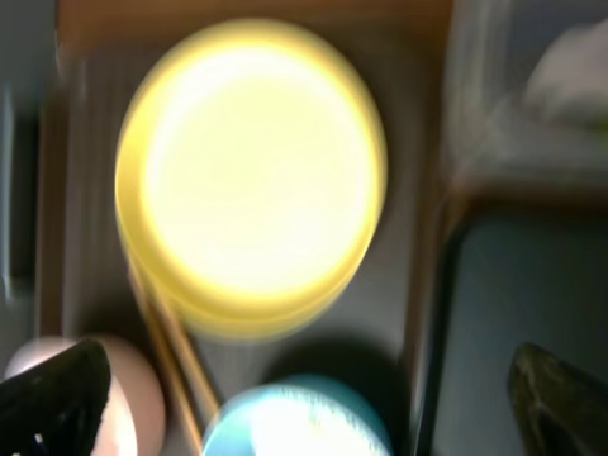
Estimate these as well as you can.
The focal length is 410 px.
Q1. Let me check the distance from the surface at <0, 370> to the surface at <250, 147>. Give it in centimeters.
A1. 26.1

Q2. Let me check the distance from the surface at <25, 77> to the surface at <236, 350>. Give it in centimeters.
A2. 26.3

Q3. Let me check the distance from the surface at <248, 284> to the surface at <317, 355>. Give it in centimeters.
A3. 6.5

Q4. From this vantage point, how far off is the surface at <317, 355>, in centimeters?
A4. 26.8

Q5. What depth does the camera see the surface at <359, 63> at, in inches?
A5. 9.9

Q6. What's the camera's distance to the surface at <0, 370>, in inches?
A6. 12.4

